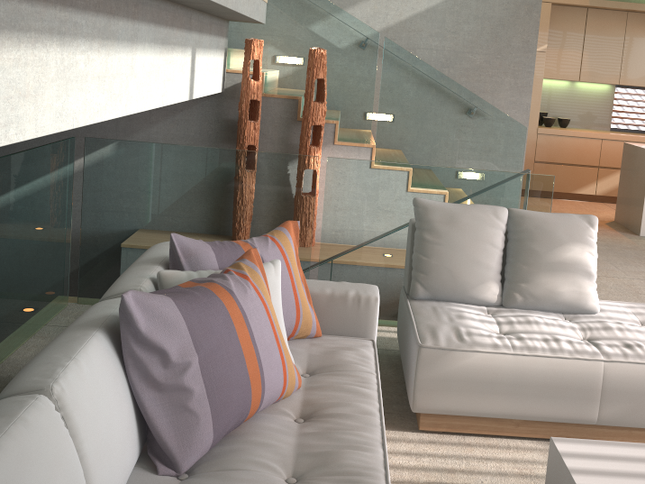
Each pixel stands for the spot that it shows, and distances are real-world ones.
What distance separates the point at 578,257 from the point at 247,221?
1.88 m

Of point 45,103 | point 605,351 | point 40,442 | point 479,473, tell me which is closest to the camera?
point 40,442

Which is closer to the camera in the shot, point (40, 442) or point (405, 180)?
point (40, 442)

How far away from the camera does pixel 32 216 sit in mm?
4072

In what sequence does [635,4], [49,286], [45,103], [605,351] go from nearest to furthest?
1. [45,103]
2. [605,351]
3. [49,286]
4. [635,4]

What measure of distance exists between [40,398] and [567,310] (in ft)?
9.21

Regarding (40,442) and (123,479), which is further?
(123,479)

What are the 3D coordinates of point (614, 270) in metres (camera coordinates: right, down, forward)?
(2.43, 0.24, 6.54)

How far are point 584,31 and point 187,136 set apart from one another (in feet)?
19.0

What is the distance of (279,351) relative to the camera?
262 cm

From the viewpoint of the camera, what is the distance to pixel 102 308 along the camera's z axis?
2.44 meters

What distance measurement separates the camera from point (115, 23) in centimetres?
335

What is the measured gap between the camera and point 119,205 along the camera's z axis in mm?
4668

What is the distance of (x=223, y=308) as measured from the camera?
2422 millimetres

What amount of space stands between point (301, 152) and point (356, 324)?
323 centimetres

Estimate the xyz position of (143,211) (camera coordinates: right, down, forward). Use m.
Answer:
(-1.03, -0.18, 4.67)

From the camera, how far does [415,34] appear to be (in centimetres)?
772

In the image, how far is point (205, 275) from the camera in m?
2.80

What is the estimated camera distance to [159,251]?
3089mm

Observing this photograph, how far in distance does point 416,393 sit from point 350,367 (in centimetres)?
48

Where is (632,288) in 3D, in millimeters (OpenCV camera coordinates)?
(2371, 361, 6020)

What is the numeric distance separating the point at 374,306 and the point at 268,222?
144 centimetres

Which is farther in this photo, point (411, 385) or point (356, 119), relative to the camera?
point (356, 119)
